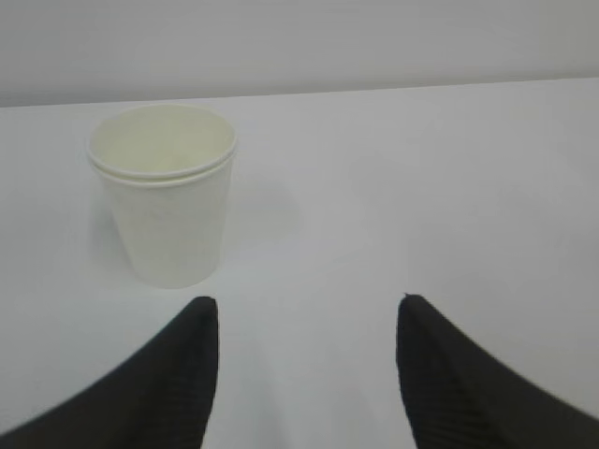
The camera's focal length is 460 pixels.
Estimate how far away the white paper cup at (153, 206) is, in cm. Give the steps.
Real size ≈ 9.8 cm
Opposite edges: (143, 279), (168, 105)
Size in pixels = √((168 − 143)² + (279 − 105)²) = 176 px
Depth = focal length × real size ÷ size in pixels = 460 × 9.8 ÷ 176 = 25.6 cm
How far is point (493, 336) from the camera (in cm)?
25.1
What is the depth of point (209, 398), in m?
0.111
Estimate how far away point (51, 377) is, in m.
0.213
